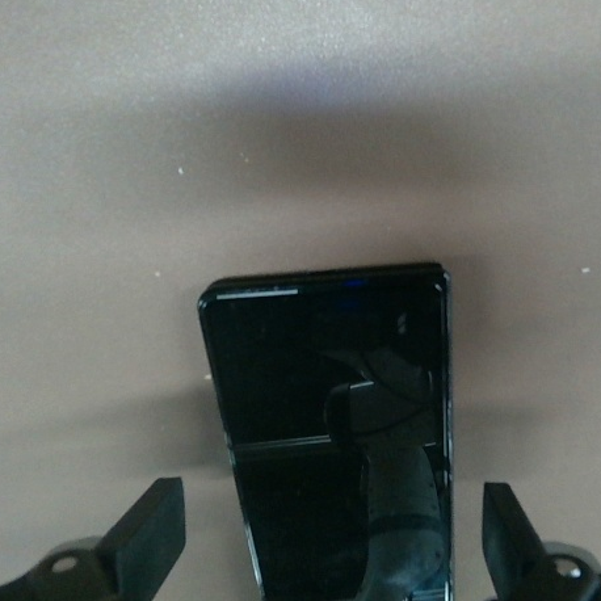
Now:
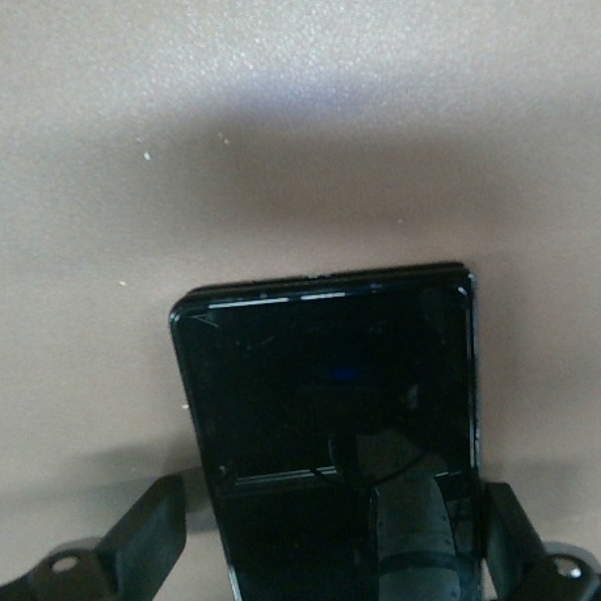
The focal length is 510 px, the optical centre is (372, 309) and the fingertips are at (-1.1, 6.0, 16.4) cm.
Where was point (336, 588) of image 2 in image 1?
[332, 530]
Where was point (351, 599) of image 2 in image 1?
[344, 538]
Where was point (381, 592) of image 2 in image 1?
[371, 549]
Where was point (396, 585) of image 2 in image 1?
[385, 546]
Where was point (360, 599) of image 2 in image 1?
[351, 538]
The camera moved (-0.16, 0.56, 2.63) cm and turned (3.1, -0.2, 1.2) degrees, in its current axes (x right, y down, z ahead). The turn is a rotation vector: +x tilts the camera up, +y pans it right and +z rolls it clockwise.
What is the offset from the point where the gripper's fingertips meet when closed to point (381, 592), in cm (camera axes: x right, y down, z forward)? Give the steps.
Same point in image 1: (371, 549)
Lens distortion: small
Corrected for the turn = (371, 549) rotated by (-3.1, 0.2, -1.2) degrees = (378, 584)
Shift in y = 584 - 592 = -8 px, too small to triangulate
Depth by eye: about 14.5 cm
Right of the camera = (x - centre x) * depth / focal length = (381 - 372) * 14.5 / 510 = 0.3 cm
Down from the camera = (y - centre y) * depth / focal length = (592 - 309) * 14.5 / 510 = 8.0 cm
From the fingertips = (right, down, depth) - fingertips = (0.3, 8.0, 14.5) - (-1.1, 6.0, 16.4) = (1.4, 2.0, -1.9) cm
Between the fingers? no
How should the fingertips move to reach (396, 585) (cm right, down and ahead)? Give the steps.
Same point in image 1: (385, 546)
Lens distortion: small
Corrected for the turn = (385, 546) rotated by (-3.1, 0.2, -1.2) degrees = (393, 580)
Shift in y = 580 - 585 = -5 px, too small to triangulate
Depth by eye: about 14.4 cm
Right of the camera = (x - centre x) * depth / focal length = (396 - 372) * 14.4 / 510 = 0.7 cm
Down from the camera = (y - centre y) * depth / focal length = (585 - 309) * 14.4 / 510 = 7.8 cm
From the fingertips = (right, down, depth) - fingertips = (0.7, 7.8, 14.4) - (-1.1, 6.0, 16.4) = (1.8, 1.8, -2.0) cm
Between the fingers? maybe
